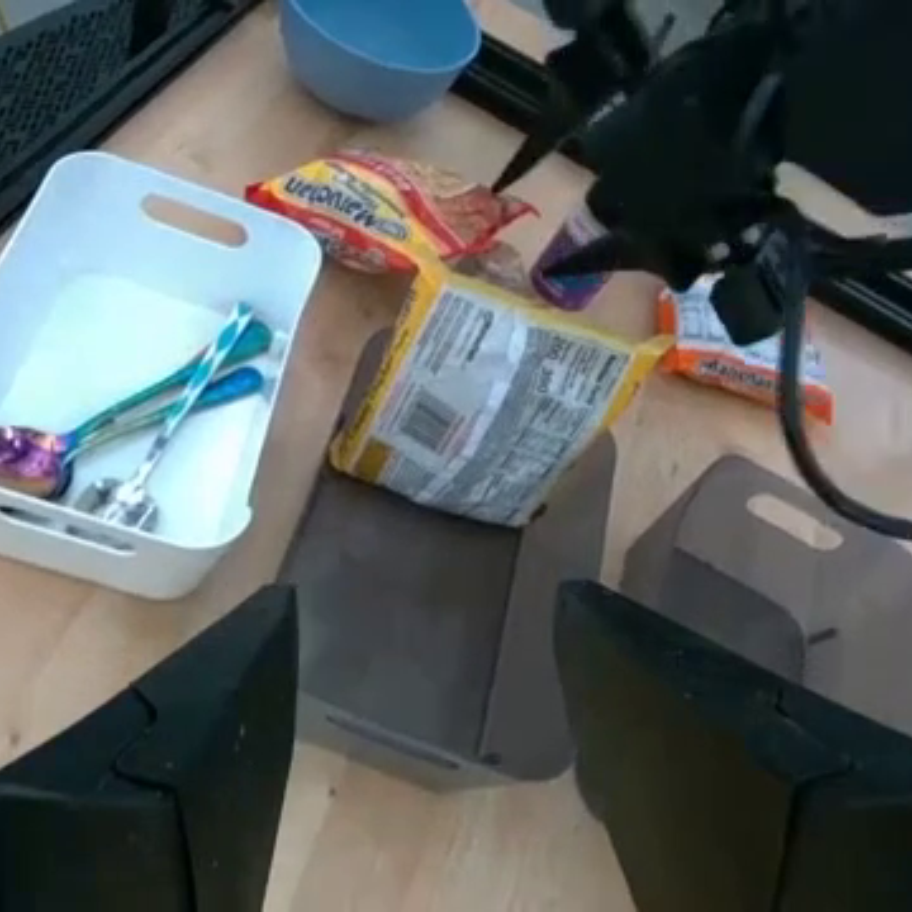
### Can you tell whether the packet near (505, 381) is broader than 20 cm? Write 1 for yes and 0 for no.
0

